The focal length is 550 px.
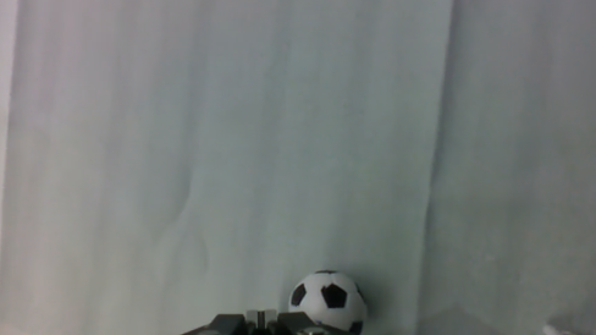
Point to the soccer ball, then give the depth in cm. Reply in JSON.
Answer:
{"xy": [327, 302], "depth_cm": 23.7}

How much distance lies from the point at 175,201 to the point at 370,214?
96mm

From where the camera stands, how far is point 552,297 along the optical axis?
0.256 meters

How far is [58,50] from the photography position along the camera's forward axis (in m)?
0.277

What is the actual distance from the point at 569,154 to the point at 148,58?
0.664ft

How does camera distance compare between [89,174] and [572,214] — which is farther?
[89,174]

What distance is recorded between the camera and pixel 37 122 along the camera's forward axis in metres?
0.279

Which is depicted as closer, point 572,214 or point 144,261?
point 572,214

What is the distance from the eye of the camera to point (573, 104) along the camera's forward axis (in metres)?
0.253

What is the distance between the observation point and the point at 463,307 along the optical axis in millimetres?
260

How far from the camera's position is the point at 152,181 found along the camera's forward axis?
274 mm

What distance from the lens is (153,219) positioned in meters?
0.274

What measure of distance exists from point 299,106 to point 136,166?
88 mm

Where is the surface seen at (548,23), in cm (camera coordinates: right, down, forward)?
(11.2, -6.4, 25.4)

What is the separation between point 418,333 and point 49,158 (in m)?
0.202

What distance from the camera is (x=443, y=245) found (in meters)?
0.260

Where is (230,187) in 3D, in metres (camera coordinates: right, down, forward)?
(-0.033, 0.010, 0.270)
